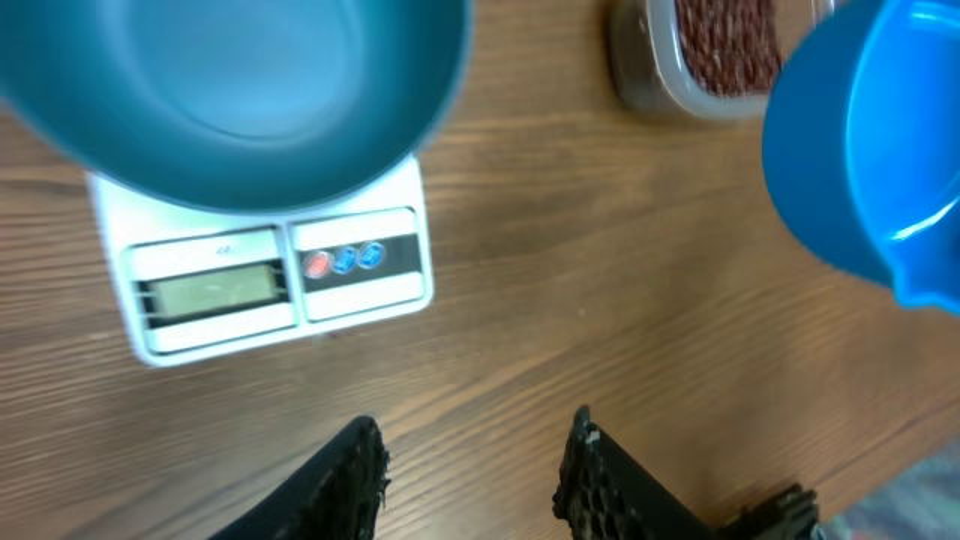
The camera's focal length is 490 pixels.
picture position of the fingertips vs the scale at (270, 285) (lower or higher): lower
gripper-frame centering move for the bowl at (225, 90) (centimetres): left by 11.6, up by 4.9
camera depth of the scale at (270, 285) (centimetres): 25.2
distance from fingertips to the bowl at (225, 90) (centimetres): 20.6
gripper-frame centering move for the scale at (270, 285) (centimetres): left by 10.9, down by 4.5
